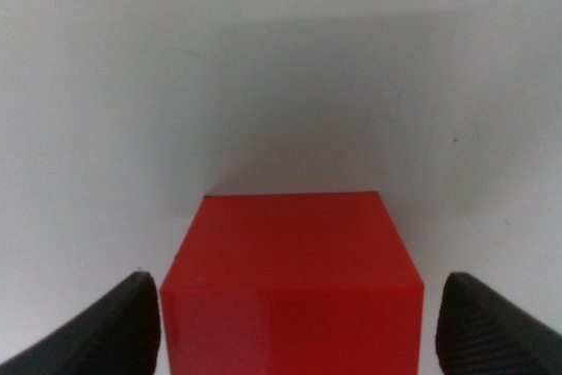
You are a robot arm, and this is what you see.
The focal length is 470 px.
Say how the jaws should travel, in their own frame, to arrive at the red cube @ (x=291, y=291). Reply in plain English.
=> 0.003 m left, 0.018 m up and 0.018 m back, relative to the hand.
